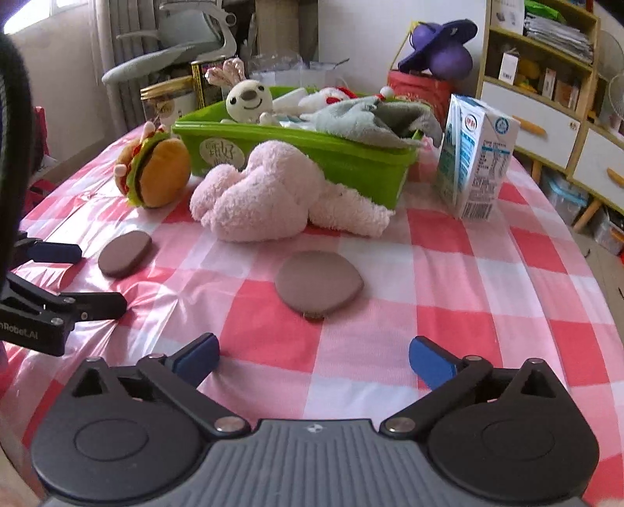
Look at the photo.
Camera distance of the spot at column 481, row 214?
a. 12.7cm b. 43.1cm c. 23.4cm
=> c
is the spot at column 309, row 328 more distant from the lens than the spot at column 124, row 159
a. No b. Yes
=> a
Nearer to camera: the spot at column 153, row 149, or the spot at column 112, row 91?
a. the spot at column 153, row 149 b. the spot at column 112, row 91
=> a
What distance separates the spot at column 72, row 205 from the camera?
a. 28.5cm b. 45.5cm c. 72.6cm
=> a
